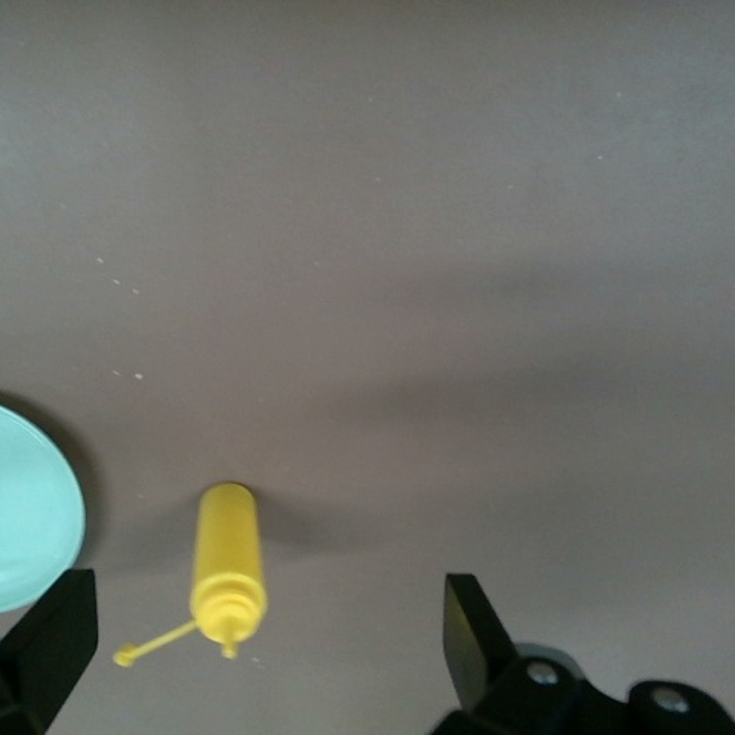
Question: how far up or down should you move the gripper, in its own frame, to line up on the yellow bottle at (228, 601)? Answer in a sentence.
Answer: Go 0.106 m down.

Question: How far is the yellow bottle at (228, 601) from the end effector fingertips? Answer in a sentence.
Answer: It measures 0.223 m.

